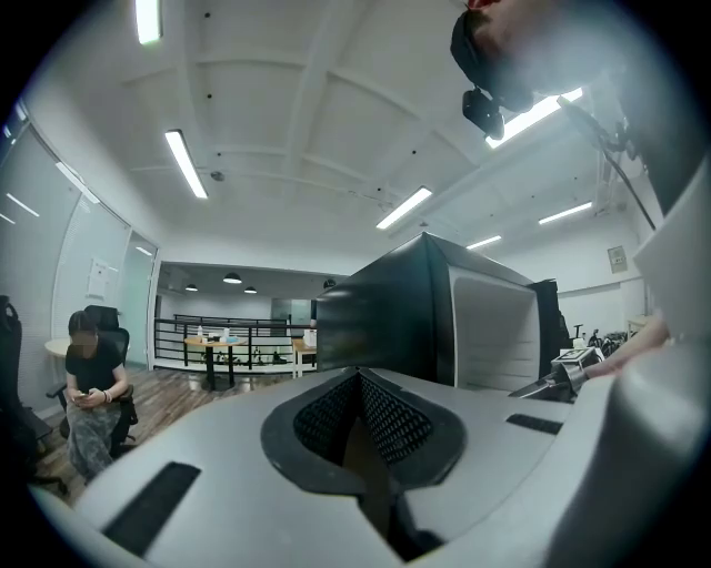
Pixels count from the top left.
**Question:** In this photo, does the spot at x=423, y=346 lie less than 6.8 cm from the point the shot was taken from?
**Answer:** no

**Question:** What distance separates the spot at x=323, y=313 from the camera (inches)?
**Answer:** That's 13.1 in.

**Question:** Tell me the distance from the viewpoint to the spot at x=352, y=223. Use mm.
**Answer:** About 4150 mm.

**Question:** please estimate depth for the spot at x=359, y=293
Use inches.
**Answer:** The spot at x=359, y=293 sits about 7.8 in away.

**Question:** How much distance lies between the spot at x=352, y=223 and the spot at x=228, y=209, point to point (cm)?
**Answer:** Best guess: 293.0 cm.

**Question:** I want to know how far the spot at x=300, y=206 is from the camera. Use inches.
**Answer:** Depth: 139.9 in.

